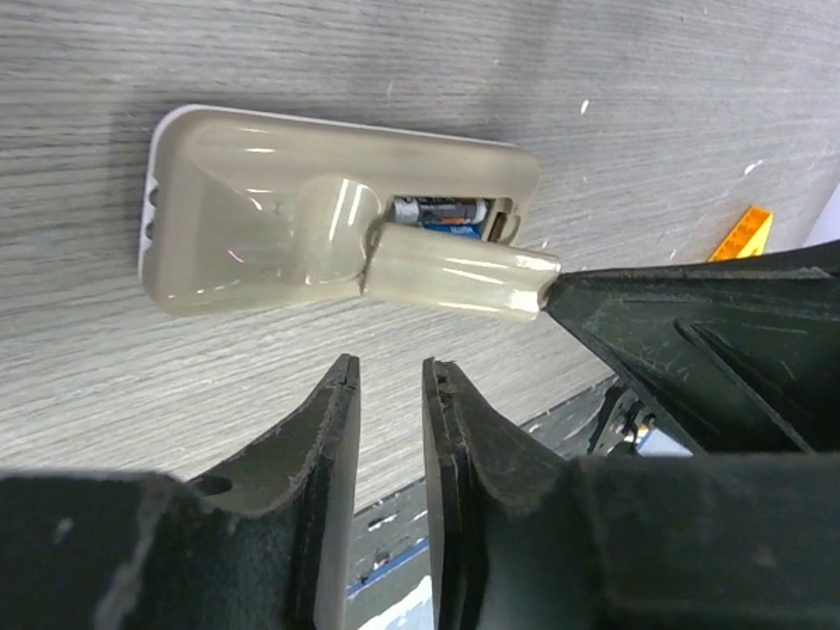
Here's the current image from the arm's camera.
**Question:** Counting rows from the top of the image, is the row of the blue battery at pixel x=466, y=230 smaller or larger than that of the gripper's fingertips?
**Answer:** Smaller

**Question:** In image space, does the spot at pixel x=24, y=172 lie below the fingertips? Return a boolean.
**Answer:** False

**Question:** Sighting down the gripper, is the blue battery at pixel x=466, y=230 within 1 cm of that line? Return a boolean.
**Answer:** False

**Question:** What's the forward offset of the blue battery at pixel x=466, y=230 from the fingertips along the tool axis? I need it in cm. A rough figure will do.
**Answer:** 5 cm

